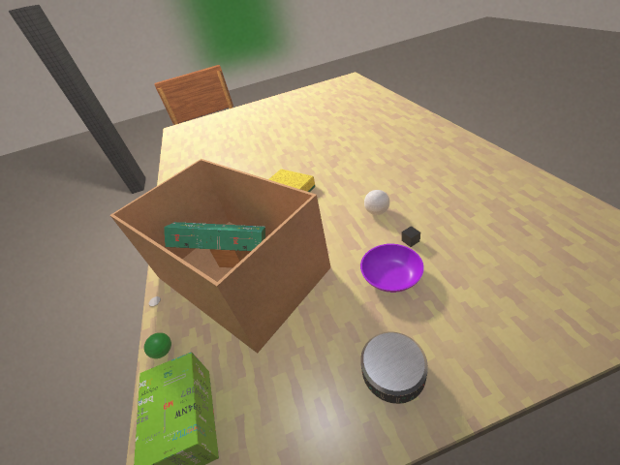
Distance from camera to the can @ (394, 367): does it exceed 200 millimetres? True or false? True.
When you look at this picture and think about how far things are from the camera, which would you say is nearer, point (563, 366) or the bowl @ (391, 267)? Point (563, 366).
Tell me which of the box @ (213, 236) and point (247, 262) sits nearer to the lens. Point (247, 262).
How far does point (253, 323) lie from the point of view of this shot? 451 millimetres.
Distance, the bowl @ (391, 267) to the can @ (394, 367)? 196 millimetres.
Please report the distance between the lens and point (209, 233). 573 millimetres.
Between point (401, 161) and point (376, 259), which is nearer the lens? Point (376, 259).
